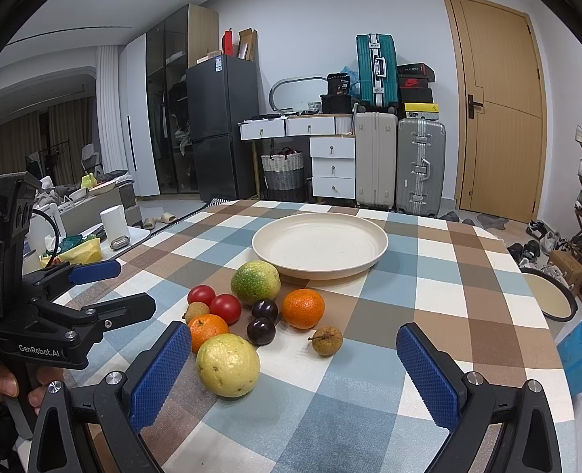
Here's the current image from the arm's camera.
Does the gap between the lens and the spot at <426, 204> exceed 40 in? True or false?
true
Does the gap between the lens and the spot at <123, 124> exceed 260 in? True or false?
false
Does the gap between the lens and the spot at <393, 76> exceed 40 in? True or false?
true
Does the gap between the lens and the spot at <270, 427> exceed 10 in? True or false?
false
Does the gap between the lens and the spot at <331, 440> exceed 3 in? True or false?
true
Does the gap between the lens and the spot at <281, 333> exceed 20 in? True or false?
false
